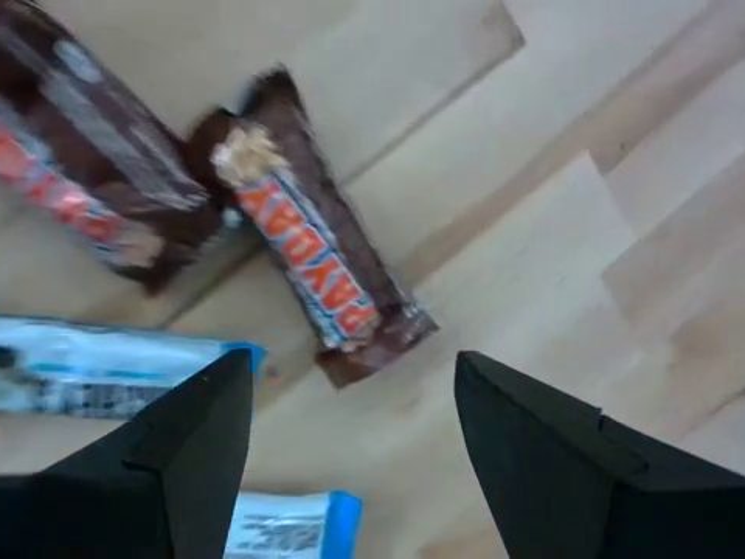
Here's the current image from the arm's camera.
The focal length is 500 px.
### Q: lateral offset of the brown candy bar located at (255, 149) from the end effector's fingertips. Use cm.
Left: 2.6 cm.

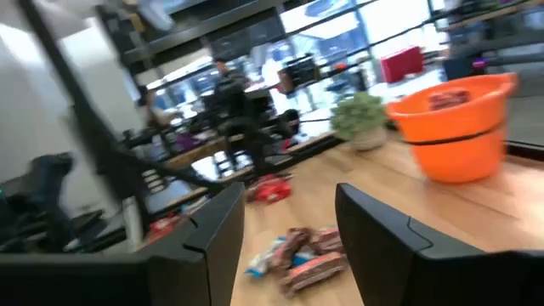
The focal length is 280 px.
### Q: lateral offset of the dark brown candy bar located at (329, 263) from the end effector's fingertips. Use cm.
Right: 6.3 cm.

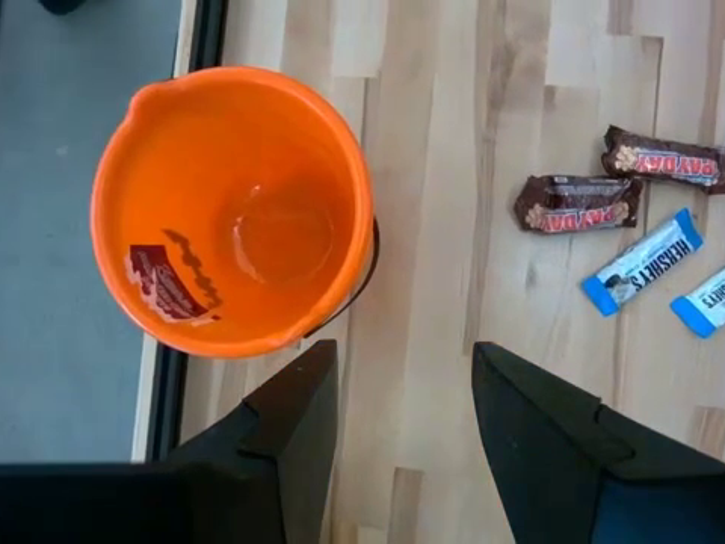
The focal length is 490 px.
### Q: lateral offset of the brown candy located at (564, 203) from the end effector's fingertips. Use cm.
Right: 14.1 cm.

